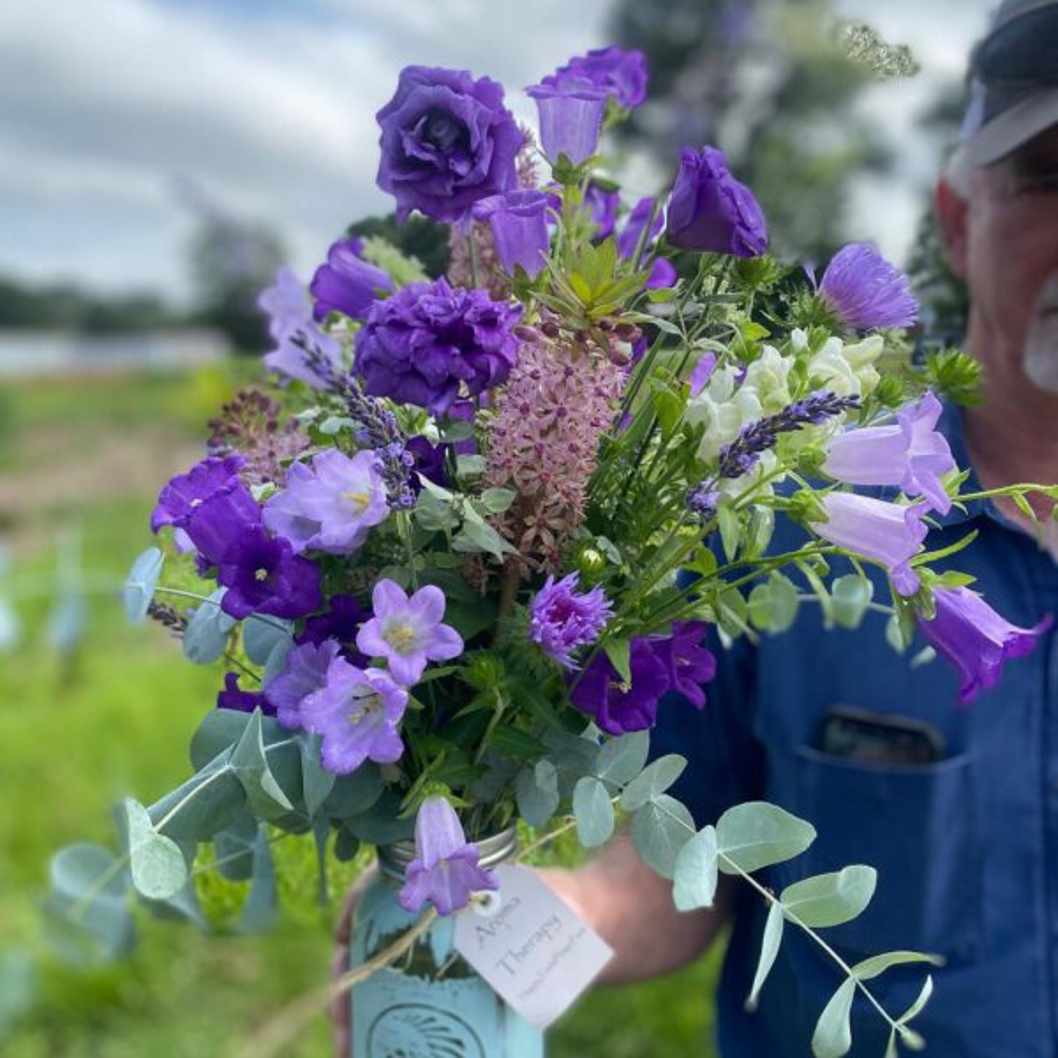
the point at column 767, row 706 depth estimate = 1.15 m
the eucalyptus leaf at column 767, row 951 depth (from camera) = 0.71 m
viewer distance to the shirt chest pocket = 1.09 m
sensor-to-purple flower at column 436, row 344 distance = 0.69 m
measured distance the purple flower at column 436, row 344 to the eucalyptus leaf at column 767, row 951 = 0.27 m
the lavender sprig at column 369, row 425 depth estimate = 0.69 m
